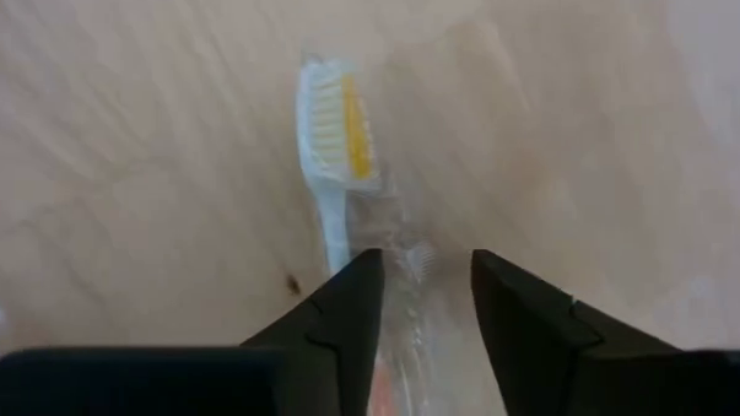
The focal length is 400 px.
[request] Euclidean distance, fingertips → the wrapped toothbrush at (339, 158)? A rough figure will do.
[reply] The fingertips are 38 mm from the wrapped toothbrush at (339, 158).
